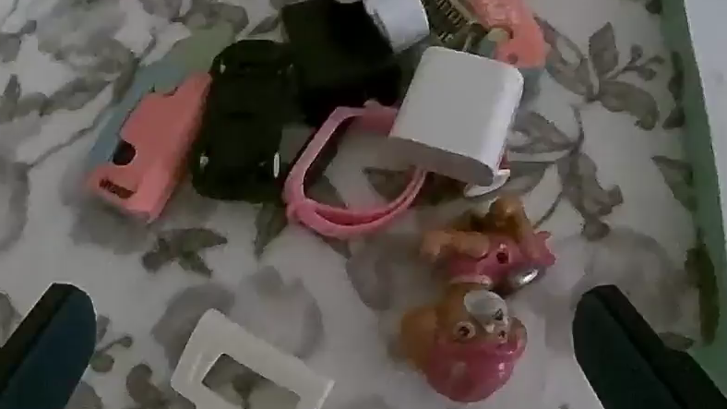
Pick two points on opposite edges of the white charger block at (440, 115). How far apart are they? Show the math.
Physical size ≈ 4.2 cm
Opposite edges: (400, 104), (508, 135)
Apparent size = sqrt((508 - 400)^2 + (135 - 104)^2) = 112 px
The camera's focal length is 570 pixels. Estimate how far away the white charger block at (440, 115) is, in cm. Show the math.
Depth = focal length * physical size / apparent size = 570 * 4.2 / 112 = 21.4 cm
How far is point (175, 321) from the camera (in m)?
0.21
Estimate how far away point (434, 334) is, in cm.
18.3
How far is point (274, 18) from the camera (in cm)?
28.7
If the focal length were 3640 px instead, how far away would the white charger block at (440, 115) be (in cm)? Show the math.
Depth = focal length * physical size / apparent size = 3640 * 4.2 / 112 = 136.5 cm
